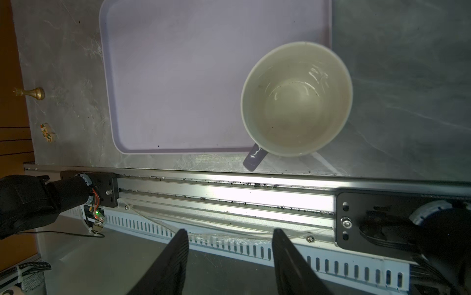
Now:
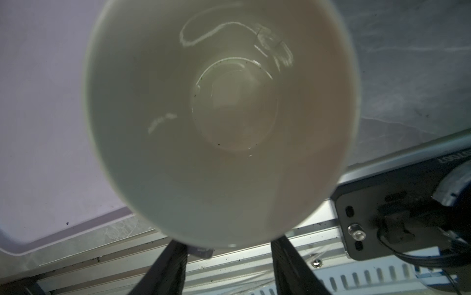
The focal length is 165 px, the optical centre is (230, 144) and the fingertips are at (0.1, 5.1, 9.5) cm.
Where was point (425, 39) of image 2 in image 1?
[427, 111]
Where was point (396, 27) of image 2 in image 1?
[409, 98]
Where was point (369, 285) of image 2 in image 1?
[345, 277]
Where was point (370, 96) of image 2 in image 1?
[380, 134]
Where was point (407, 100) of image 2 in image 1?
[406, 145]
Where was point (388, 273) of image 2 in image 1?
[363, 273]
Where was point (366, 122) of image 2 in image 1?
[373, 150]
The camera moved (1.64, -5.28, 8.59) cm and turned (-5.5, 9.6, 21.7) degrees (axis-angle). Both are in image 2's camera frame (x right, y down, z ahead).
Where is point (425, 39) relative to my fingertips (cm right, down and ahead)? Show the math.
In image 1: (427, 111)
Lens distortion: small
Without the rotation = (427, 111) rotated by (5.5, -9.6, -21.7) degrees = (353, 42)
Shift in x = 353 - 425 = -72 px
Pixels from centre = 353 - 230 = 123 px
Depth = (focal length · move right - pixels from centre · move ahead) / shift = (165 · 1.64 - 123 · 8.59) / (-72) = (270.6 - 1056.57) / (-72) = -785.97 / (-72) = 10.9 cm
Right of the camera ≈ 13.0 cm
Down from the camera ≈ -6.4 cm
Offset = (right, down, depth) - fingertips = (13.0, -6.4, 10.9) - (0.1, 5.1, 9.5) = (12.9, -11.5, 1.4) cm
Would closing now pinch that exact spot? no
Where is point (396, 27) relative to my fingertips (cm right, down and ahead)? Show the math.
In image 1: (409, 98)
Lens distortion: small
Without the rotation = (409, 98) rotated by (5.5, -9.6, -21.7) degrees = (337, 35)
Shift in x = 337 - 396 = -59 px
Pixels from centre = 337 - 230 = 107 px
Depth = (focal length · move right - pixels from centre · move ahead) / shift = (165 · 1.64 - 107 · 8.59) / (-59) = (270.6 - 919.13) / (-59) = -648.53 / (-59) = 11.0 cm
Right of the camera ≈ 11.1 cm
Down from the camera ≈ -7.2 cm
Offset = (right, down, depth) - fingertips = (11.1, -7.2, 11.0) - (0.1, 5.1, 9.5) = (11.0, -12.3, 1.5) cm
Would closing now pinch that exact spot? no
